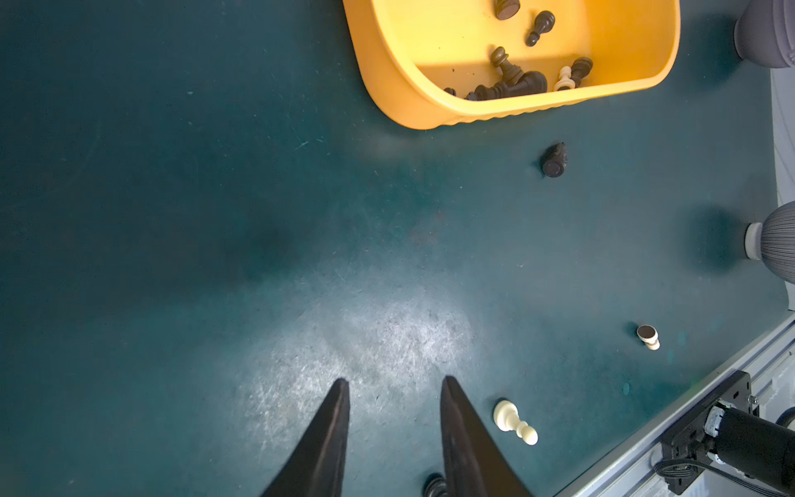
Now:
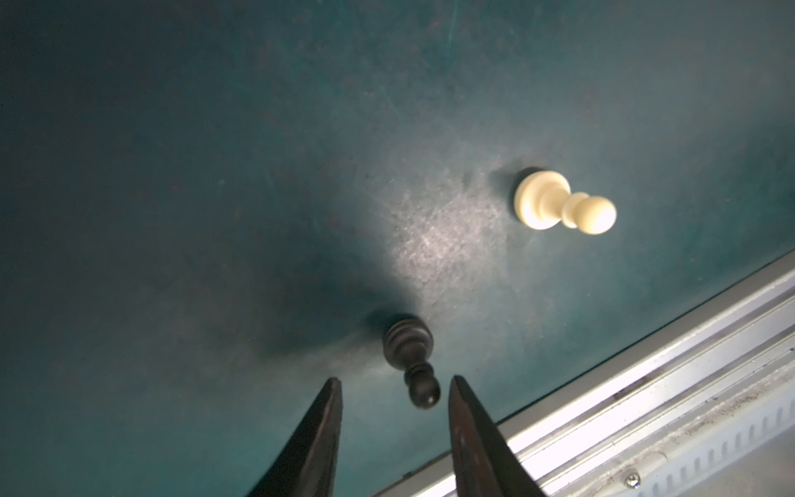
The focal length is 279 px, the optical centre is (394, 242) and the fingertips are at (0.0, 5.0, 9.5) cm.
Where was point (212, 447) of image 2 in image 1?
out of view
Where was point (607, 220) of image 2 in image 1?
[534, 440]
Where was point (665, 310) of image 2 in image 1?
[561, 479]
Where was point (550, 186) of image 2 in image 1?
[510, 412]
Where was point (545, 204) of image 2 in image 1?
[509, 421]
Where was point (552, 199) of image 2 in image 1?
[512, 420]
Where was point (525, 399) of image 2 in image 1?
out of view
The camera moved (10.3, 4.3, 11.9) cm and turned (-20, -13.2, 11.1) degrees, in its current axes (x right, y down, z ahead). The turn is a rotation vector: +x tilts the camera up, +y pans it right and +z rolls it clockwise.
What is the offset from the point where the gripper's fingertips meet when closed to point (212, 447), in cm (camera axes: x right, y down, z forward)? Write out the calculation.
In image 1: out of view, so can't triangulate
Estimated depth ≈ 11.4 cm
Right of the camera ≈ -7.5 cm
Down from the camera ≈ 7.9 cm
Offset = (right, down, depth) - fingertips = (-7.5, 7.9, 11.4) - (0.0, 5.0, 9.5) = (-7.5, 2.9, 1.9) cm
Would closing now pinch that exact spot? no
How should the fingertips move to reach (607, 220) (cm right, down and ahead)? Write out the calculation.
In image 1: (534, 440)
Lens distortion: small, but non-square pixels can throw off triangulation
Estimated depth ≈ 8.3 cm
Right of the camera = (x - centre x) × depth / focal length = (607 - 394) × 8.3 / 279 = 6.3 cm
Down from the camera = (y - centre y) × depth / focal length = (220 - 242) × 8.3 / 279 = -0.7 cm
Offset = (right, down, depth) - fingertips = (6.3, -0.7, 8.3) - (0.0, 5.0, 9.5) = (6.3, -5.7, -1.2) cm
Would closing now pinch that exact spot? no
